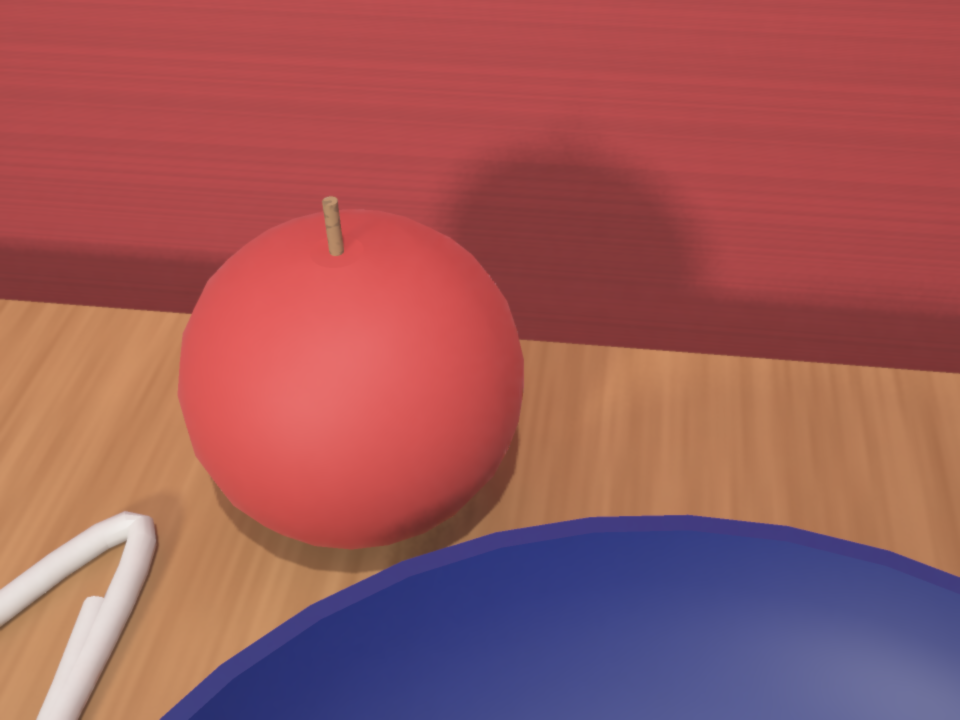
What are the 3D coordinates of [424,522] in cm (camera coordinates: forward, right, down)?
(19.6, -1.0, 2.8)

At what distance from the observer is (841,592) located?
16.6 centimetres

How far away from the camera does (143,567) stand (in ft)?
0.684

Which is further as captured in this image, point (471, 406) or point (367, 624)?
point (471, 406)

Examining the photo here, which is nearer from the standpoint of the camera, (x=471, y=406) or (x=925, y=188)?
(x=471, y=406)

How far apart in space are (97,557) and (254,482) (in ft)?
0.162

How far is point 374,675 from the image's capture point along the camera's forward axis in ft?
0.537

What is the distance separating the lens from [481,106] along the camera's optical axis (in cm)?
28.3

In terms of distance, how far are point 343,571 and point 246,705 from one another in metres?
0.059

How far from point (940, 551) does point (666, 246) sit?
0.391 feet

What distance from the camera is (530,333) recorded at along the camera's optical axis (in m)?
0.332

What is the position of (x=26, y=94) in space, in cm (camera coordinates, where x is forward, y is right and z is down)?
(30.1, -12.1, -7.1)

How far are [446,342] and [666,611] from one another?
55 millimetres

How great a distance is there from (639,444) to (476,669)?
7.8 centimetres

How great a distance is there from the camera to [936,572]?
16.1 cm

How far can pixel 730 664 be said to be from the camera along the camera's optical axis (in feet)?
0.562

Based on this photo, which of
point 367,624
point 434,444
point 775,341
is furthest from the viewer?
point 775,341

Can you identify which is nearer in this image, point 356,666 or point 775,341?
point 356,666

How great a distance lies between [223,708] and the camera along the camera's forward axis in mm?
150

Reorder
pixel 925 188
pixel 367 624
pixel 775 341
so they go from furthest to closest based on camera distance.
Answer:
1. pixel 775 341
2. pixel 925 188
3. pixel 367 624

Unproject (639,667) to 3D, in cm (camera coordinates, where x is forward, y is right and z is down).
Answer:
(17.2, 2.4, 4.7)

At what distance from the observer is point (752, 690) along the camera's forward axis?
17.1cm

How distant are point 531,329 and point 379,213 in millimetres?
132
